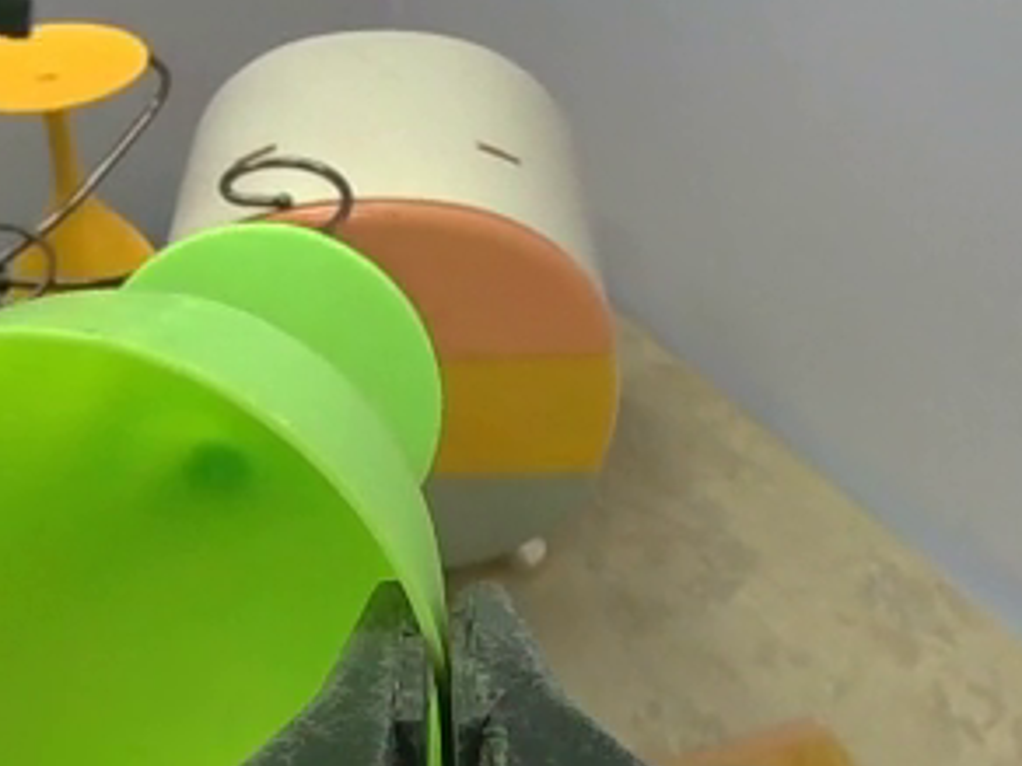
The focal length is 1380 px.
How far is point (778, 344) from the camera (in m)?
0.839
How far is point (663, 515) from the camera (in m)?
0.812
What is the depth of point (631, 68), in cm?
85.0
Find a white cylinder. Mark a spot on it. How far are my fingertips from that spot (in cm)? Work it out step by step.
Where the fingertips would meet: at (446, 601), depth ≈ 15.0 cm
White cylinder: at (453, 148), depth ≈ 63.6 cm
Ahead = object depth - fingertip depth = 63.6 - 15.0 = 48.6 cm
Right of the fingertips ≈ -0.1 cm
Down from the fingertips ≈ -15.8 cm
Distance = sqrt(ahead^2 + right^2 + down^2) = sqrt(48.6^2 + (-0.1)^2 + (-15.8)^2) = 51.1 cm
